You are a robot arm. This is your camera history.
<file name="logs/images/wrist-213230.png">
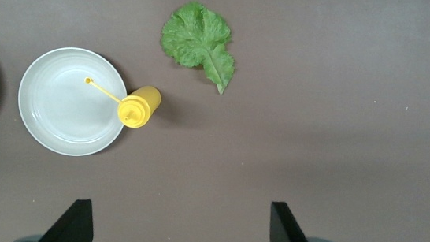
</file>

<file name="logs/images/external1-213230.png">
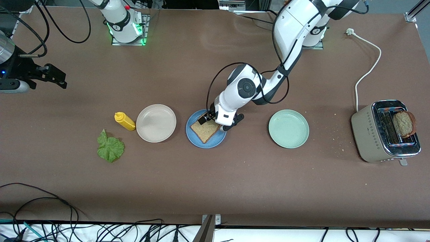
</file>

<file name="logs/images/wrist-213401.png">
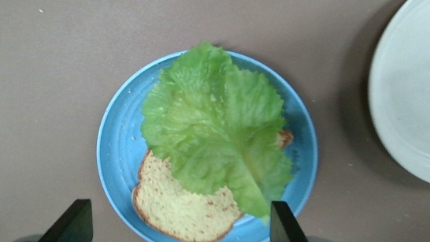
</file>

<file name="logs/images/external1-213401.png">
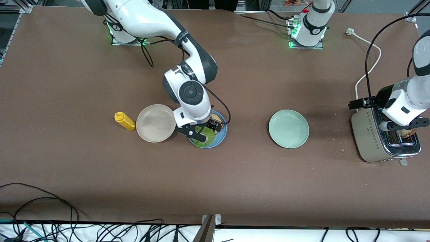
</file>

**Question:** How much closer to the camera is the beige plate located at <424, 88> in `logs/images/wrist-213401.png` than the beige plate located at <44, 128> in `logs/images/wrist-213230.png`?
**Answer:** 29.4 cm.

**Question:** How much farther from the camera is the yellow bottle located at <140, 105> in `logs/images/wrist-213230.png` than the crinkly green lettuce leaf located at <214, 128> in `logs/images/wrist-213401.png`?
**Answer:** 17.2 cm.

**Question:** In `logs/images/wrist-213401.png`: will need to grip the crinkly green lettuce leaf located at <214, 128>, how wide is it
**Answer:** 14.6 cm.

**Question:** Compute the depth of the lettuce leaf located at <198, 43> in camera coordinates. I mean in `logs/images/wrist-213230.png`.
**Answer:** 54.9 cm.

